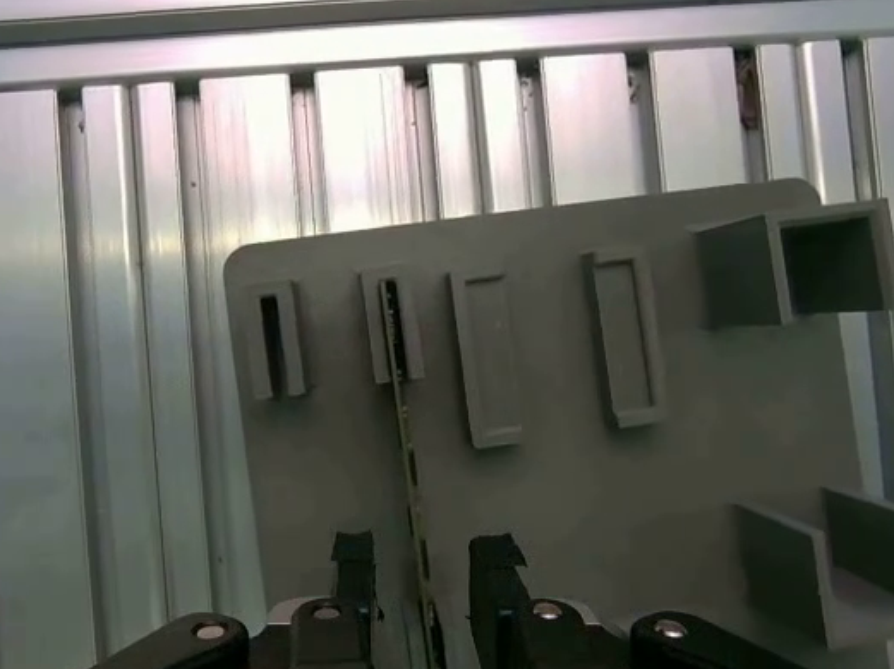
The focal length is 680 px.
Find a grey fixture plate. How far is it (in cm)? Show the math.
Pixel: (692, 450)
Edges: (255, 510), (853, 435)
Size in the image = √((853 - 255)² + (510 - 435)²) = 603 px
Physical size ≈ 20.5 cm
Depth = focal length · physical size / size in the image = 680 · 20.5 / 603 = 23.1 cm
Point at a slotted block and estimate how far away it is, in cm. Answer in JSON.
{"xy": [392, 331], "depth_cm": 20.7}
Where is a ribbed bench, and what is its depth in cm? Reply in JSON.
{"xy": [24, 397], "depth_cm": 22.8}
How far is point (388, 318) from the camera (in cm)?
20.6
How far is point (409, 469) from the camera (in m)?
0.214
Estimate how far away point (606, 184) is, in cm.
23.8
